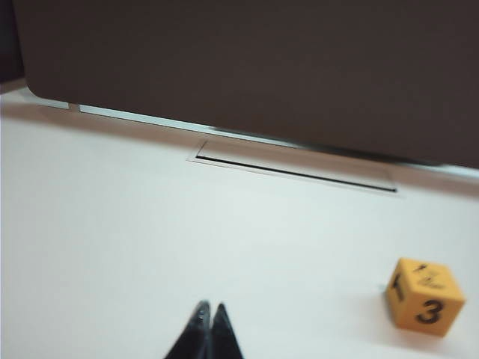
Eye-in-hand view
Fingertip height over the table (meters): 0.192
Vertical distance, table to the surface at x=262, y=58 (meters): 0.181
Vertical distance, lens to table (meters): 0.270
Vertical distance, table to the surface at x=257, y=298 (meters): 0.000
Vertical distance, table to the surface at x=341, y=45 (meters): 0.224
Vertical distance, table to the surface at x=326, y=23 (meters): 0.257
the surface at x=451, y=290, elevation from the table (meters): 0.051
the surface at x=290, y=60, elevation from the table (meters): 0.185
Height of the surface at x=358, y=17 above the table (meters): 0.272
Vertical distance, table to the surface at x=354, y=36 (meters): 0.242
